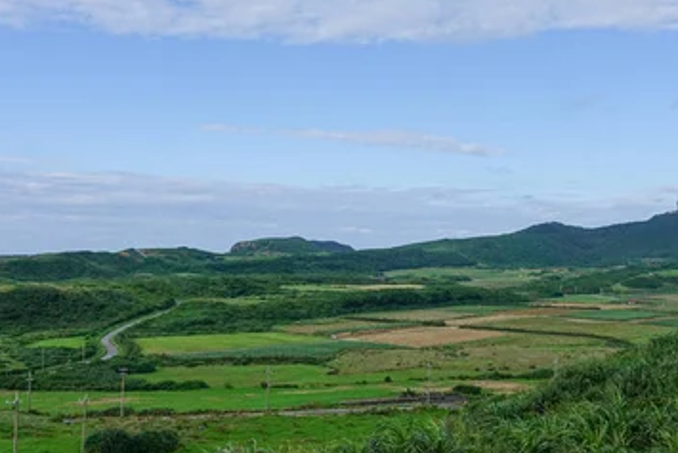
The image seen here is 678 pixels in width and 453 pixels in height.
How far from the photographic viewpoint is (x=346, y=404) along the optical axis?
2341 inches

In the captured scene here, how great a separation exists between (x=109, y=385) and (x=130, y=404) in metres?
13.0

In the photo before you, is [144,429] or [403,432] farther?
[144,429]

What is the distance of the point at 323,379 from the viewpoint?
7401cm

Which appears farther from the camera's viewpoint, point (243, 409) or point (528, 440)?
point (243, 409)

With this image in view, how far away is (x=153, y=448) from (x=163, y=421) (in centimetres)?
813

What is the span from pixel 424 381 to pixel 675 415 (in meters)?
53.6

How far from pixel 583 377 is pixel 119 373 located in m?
60.7

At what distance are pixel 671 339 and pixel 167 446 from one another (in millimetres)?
29031

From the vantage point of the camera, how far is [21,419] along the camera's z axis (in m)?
54.0

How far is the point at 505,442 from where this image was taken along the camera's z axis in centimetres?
1526

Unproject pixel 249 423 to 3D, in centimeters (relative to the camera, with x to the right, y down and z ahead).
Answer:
(-590, 1301, 5043)

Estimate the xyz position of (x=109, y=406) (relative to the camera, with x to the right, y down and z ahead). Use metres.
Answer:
(-18.40, 14.49, 61.77)

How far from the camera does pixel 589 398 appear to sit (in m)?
24.8

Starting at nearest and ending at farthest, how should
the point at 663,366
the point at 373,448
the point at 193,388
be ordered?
the point at 373,448 < the point at 663,366 < the point at 193,388

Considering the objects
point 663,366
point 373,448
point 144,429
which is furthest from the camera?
point 144,429

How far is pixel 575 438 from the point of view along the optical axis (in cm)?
1551

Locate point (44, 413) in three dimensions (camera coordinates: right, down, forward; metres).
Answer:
(-22.41, 14.33, 58.66)

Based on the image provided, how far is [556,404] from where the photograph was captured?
25.5m

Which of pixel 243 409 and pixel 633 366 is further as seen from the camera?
pixel 243 409

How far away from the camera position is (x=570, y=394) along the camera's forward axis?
25.7 meters

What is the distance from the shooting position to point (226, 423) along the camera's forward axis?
2008 inches

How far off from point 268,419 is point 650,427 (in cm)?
3841
